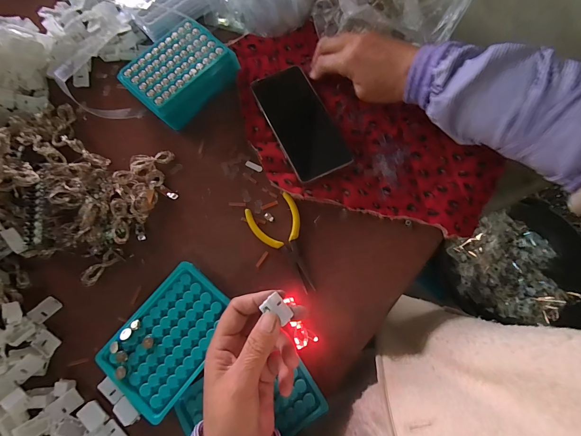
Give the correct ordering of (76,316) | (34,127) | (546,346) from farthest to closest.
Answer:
(34,127) > (76,316) > (546,346)

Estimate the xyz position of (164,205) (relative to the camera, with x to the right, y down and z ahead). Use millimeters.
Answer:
(-158, -15, 372)

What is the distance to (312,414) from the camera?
304mm

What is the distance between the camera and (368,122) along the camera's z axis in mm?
402

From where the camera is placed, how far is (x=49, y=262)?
356mm

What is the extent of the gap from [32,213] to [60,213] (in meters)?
0.028

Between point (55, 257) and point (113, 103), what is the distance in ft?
0.760

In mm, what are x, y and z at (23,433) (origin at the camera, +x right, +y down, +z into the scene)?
(-258, 208, 288)

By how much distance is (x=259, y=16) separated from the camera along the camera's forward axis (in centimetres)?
42.7

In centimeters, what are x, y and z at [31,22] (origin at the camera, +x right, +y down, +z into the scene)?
(-40.9, -31.0, 47.1)

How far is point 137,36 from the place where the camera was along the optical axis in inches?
17.71

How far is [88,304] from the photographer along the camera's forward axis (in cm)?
34.9

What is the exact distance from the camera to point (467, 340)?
280 mm

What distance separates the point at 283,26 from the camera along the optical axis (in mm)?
443

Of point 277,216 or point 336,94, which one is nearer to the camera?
point 277,216

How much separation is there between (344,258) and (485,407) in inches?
7.08

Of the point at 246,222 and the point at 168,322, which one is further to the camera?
the point at 246,222

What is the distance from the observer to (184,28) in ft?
1.358

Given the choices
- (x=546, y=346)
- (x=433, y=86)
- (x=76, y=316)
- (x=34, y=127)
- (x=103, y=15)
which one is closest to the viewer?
(x=546, y=346)

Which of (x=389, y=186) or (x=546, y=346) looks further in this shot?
(x=389, y=186)

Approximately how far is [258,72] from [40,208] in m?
0.324

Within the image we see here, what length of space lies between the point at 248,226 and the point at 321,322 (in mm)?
141

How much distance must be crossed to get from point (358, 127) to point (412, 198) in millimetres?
120
